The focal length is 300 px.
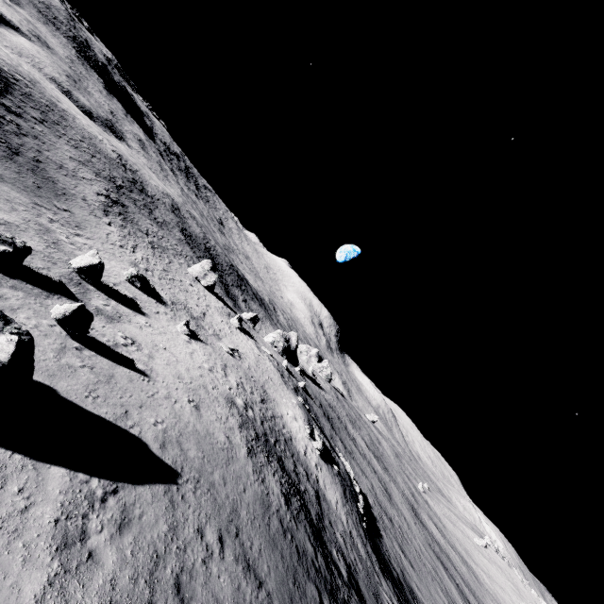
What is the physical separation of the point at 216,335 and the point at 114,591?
1338 inches

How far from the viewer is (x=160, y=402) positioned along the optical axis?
49.9 feet

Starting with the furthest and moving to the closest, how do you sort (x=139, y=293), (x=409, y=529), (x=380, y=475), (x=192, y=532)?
(x=380, y=475) → (x=409, y=529) → (x=139, y=293) → (x=192, y=532)

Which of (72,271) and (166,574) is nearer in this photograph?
(166,574)

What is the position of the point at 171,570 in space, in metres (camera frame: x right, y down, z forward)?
(-3.74, 7.69, 8.65)

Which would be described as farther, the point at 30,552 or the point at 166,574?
the point at 166,574

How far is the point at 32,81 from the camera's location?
5366cm

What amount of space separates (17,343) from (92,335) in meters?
9.06

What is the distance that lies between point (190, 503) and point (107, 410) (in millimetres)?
4788

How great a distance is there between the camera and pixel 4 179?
93.5 feet

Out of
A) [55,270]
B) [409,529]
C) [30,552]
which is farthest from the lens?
[409,529]

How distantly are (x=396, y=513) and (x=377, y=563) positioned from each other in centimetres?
3608

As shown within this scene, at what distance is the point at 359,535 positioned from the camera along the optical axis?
94.4 ft

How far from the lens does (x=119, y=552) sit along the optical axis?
7.87 m

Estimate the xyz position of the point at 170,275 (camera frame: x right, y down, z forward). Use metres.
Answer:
(-21.14, -4.32, 48.50)

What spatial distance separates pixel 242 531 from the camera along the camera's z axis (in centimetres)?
1252

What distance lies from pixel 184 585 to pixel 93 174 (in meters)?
60.8

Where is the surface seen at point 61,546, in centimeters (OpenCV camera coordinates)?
(-555, 566, 698)

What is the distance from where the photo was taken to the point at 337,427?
6694 cm

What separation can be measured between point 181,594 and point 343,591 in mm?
12875

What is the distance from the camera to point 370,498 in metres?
49.3

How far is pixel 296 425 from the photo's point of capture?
34.2 meters

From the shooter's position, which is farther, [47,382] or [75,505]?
[47,382]
